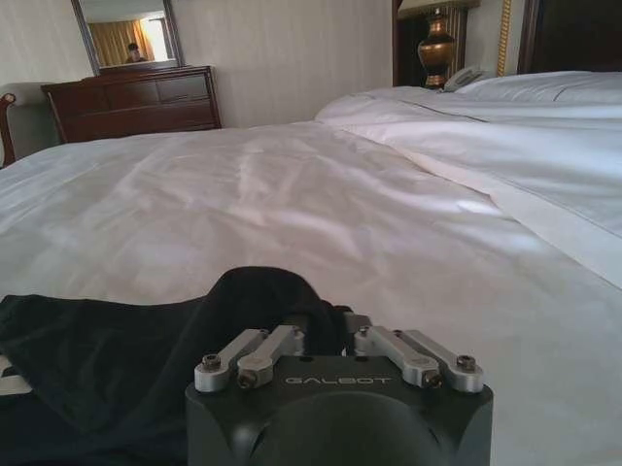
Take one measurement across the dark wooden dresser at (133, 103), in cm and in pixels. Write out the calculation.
Physical size ≈ 113.4 cm
Opposite edges: (54, 111), (214, 96)
Size in pixels = √((214 - 54)² + (111 - 96)²) = 161 px
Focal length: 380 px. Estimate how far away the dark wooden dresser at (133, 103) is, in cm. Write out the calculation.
Depth = focal length × physical size / size in pixels = 380 × 113.4 / 161 = 267.7 cm
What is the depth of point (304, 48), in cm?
320.8
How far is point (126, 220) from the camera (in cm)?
59.9
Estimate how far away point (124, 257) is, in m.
0.49
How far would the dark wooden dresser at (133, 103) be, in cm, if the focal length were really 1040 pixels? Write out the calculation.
Depth = focal length × physical size / size in pixels = 1040 × 113.4 / 161 = 732.5 cm
